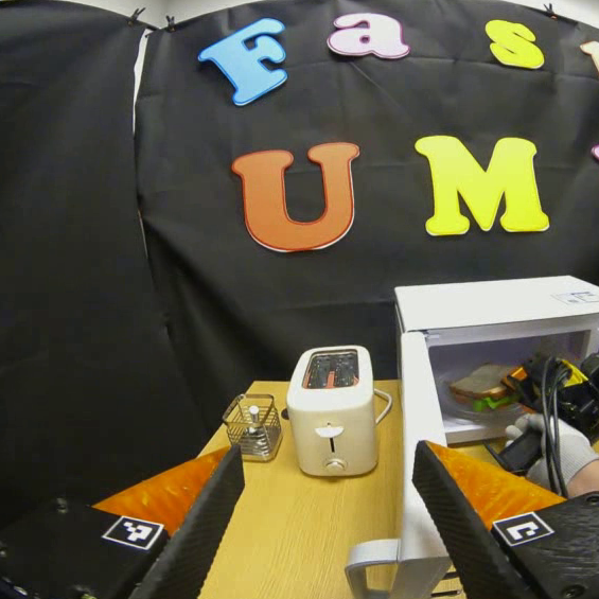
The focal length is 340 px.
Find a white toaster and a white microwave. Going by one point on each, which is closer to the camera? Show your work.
White toaster: at (332, 412), depth ≈ 40.5 cm
White microwave: at (516, 305), depth ≈ 46.1 cm
Depths: 40.5 < 46.1
Closer to the camera: white toaster
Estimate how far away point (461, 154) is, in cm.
73.3
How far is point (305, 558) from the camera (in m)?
0.294
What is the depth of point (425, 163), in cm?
74.3
